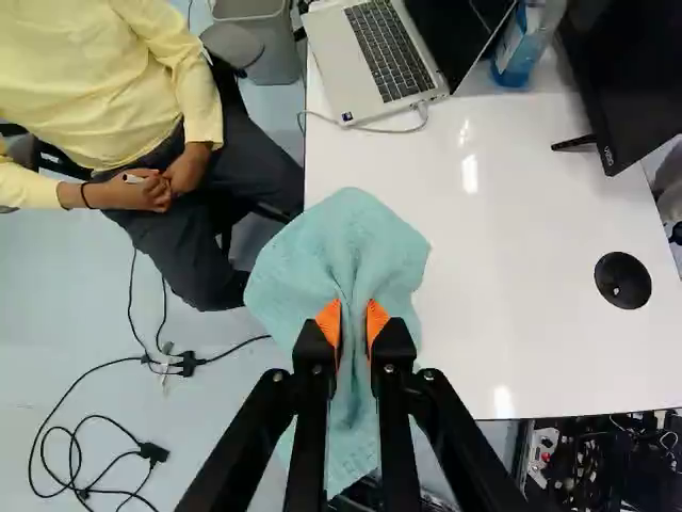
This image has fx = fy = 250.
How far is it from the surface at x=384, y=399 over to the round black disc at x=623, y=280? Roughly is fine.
50cm
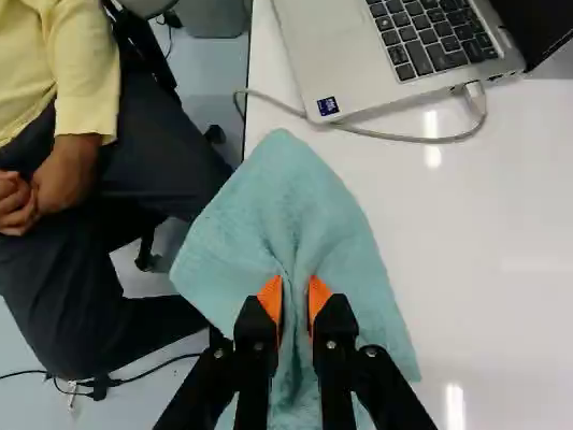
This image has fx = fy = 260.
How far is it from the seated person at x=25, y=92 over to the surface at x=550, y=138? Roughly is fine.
72cm
